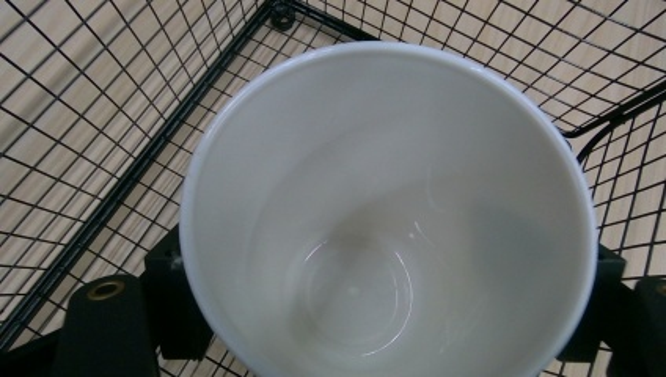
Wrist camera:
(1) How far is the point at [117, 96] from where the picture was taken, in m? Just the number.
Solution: 0.193
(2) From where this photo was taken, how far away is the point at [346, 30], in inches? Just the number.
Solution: 8.4
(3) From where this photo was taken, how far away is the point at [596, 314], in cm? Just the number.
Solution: 6.7
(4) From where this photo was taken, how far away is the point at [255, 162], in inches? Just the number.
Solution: 2.8
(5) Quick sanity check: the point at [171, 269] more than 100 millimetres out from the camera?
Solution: No.
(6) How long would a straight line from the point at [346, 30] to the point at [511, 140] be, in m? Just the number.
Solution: 0.174
